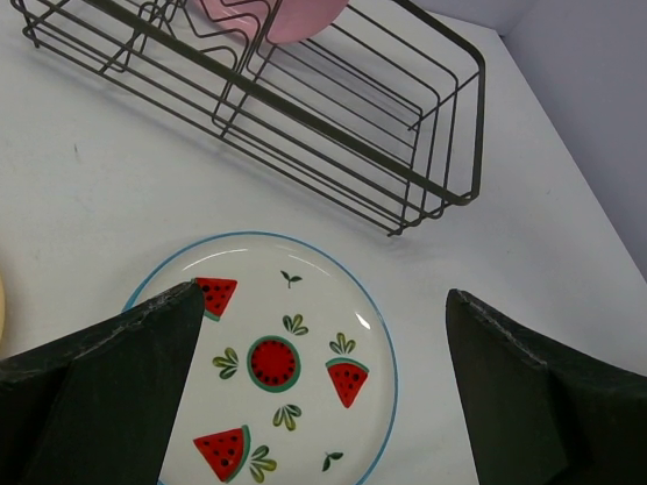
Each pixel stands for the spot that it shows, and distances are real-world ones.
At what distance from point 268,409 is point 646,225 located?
0.686 meters

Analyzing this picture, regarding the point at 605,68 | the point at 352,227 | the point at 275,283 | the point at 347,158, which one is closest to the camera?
the point at 275,283

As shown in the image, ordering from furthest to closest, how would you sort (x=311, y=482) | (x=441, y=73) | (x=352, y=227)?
(x=441, y=73), (x=352, y=227), (x=311, y=482)

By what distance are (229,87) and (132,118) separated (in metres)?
0.103

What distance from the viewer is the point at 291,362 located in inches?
13.82

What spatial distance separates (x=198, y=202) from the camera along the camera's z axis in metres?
0.388

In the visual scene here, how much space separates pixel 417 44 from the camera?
27.12 inches

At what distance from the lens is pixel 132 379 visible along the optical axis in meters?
0.104

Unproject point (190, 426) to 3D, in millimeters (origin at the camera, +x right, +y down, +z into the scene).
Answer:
(-86, 118, 295)

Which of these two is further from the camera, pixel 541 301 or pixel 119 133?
pixel 541 301

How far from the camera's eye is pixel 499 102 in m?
0.731

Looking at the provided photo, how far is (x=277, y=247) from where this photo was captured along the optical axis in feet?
1.307

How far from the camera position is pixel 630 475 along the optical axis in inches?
2.24

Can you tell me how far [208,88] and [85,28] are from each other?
118 mm

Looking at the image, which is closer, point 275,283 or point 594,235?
point 275,283

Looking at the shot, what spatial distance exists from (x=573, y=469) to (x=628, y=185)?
0.810 meters

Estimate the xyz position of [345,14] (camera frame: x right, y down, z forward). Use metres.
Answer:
(0.030, -0.316, 0.633)

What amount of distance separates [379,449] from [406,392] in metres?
0.065

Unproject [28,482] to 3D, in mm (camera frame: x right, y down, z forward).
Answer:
(-45, 37, 71)

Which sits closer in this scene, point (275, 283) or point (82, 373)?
point (82, 373)

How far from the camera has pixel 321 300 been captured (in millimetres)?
392

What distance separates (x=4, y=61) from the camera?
37.0cm

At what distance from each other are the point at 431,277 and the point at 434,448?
0.545 ft
